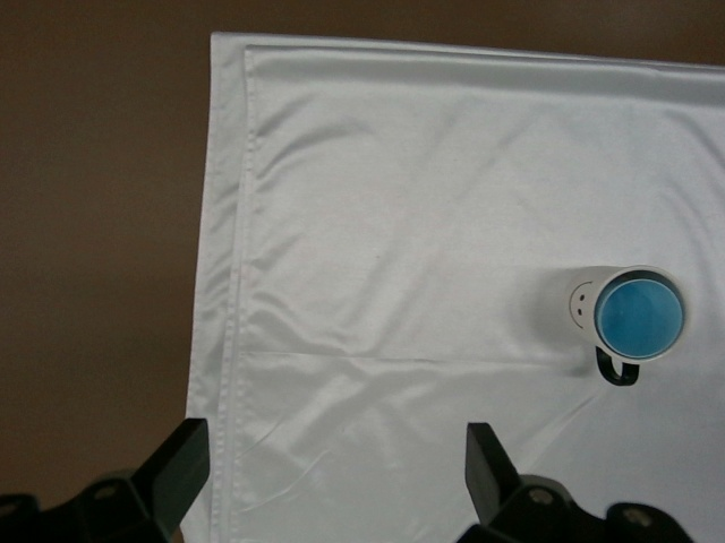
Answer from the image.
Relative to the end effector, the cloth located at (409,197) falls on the right.
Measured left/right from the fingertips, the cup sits 26 cm right.
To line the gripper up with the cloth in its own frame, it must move 12 cm up.
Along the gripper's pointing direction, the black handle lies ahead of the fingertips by 27 cm.
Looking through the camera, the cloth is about 51 cm away.
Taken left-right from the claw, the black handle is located 27 cm right.
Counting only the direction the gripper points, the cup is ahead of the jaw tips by 26 cm.
